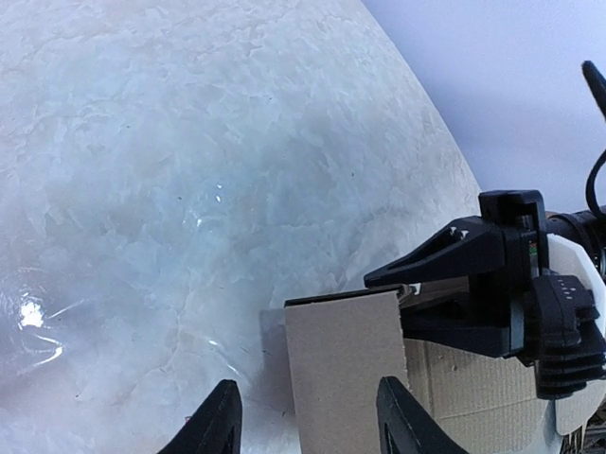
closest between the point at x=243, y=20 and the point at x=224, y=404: The point at x=224, y=404.
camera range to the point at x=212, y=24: 0.267 meters.
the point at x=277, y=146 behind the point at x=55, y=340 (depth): 0.132 meters.
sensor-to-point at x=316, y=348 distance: 0.158 meters.
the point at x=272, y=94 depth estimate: 0.284 meters.
